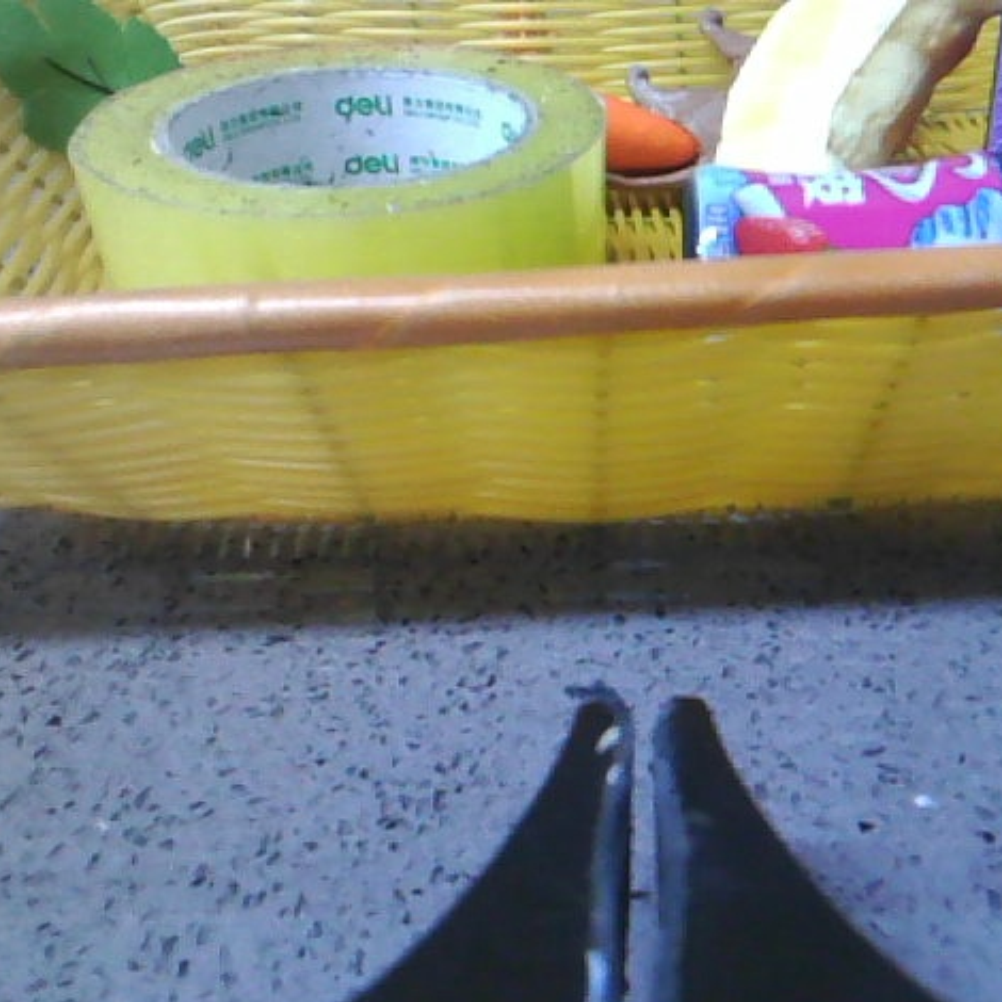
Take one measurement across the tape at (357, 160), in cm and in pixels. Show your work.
Physical span ≈ 10.3 cm
Edge pixels: (74, 176), (602, 152)
Span in the image = √((602 - 74)² + (176 - 152)²) = 529 px
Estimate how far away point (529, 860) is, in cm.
8.2
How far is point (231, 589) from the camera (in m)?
0.19
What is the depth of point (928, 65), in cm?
27.2
